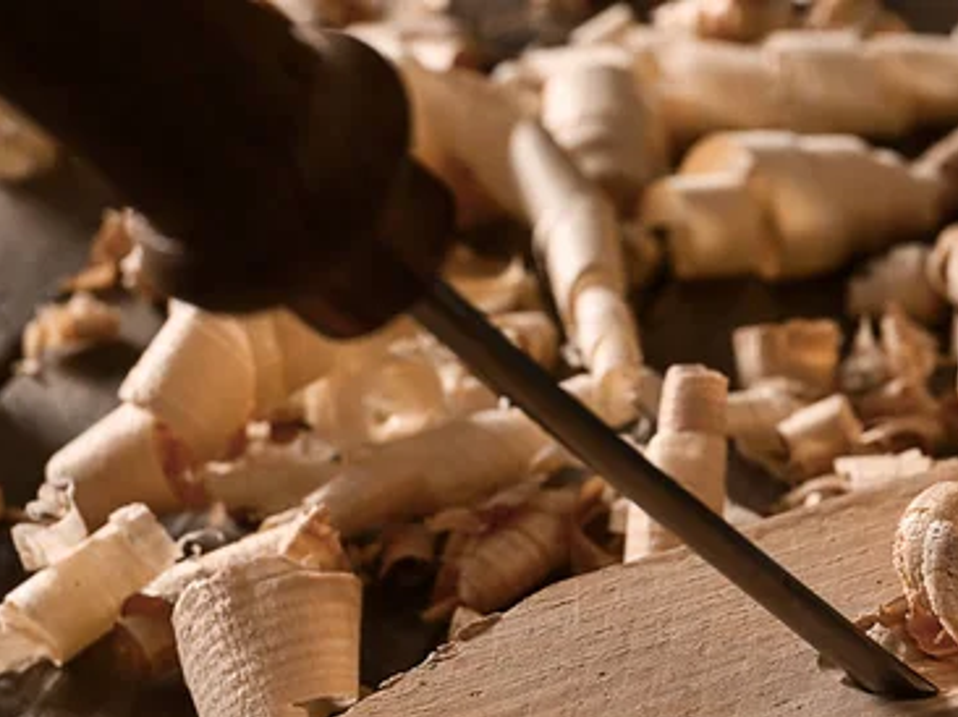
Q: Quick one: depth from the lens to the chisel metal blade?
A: 372 millimeters
